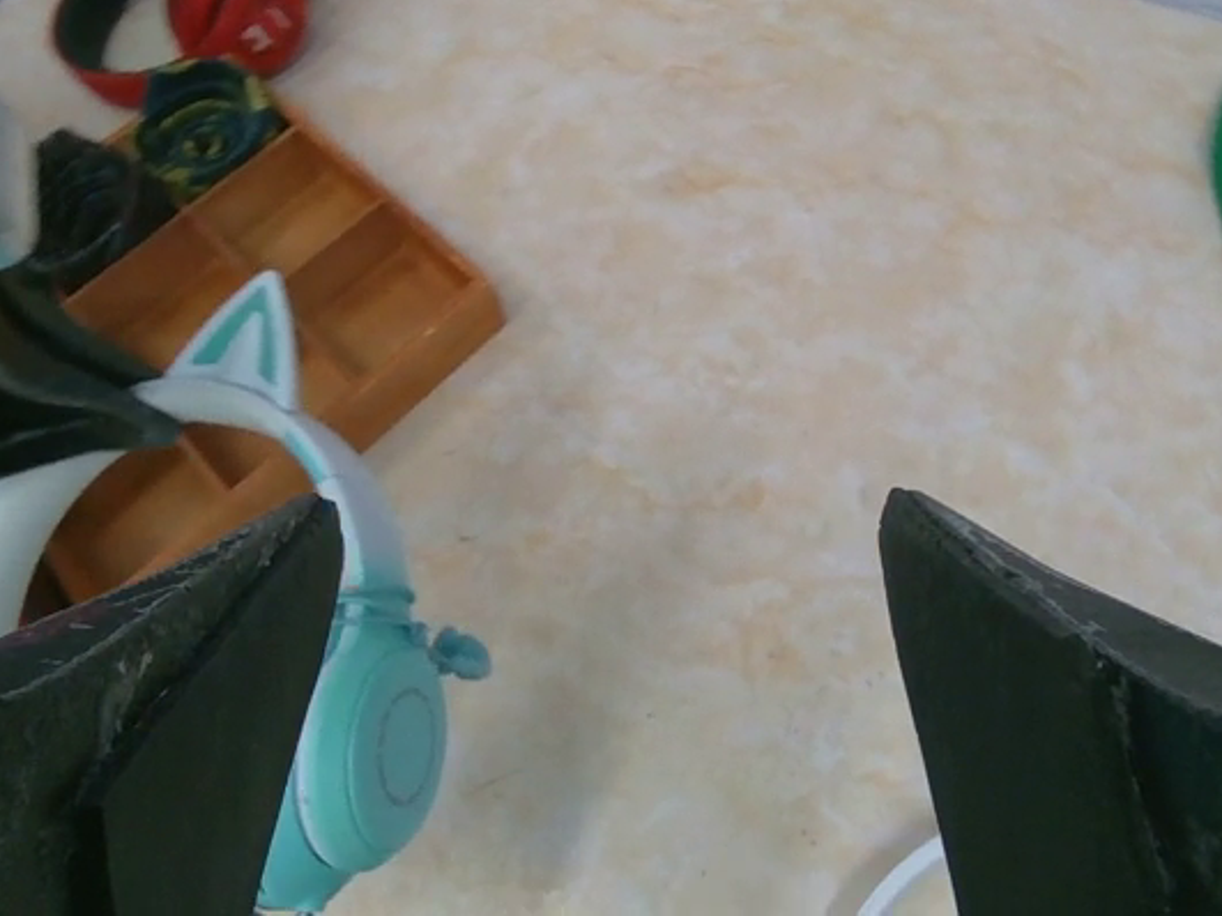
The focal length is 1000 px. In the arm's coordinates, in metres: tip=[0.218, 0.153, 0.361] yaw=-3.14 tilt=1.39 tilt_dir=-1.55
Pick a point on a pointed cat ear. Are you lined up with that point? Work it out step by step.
Pointed cat ear: pixel (238, 353)
Going straight down, the gripper lands at: (685, 799)
Offset right in the image ~ -0.140 m
Offset up in the image ~ 0.114 m
Image right, in the arm's axes = (cos(yaw), sin(yaw)) = (cos(-3.14), sin(-3.14)) = (-1.000, -0.002)
Image up, in the arm's axes = (-sin(yaw), cos(yaw)) = (0.002, -1.000)
Move = offset right * image right + offset up * image up = -0.140 * (-1.000, -0.002) + 0.114 * (0.002, -1.000) = (0.140, -0.114) m
Goal = tip + move = (0.218, 0.153) + (0.140, -0.114) = (0.358, 0.039) m
Distance to move = sqrt(0.140**2 + (-0.114)**2) = 0.181 m
Lined up (within 0.02 m)? 0.181 >= 0.02, so no
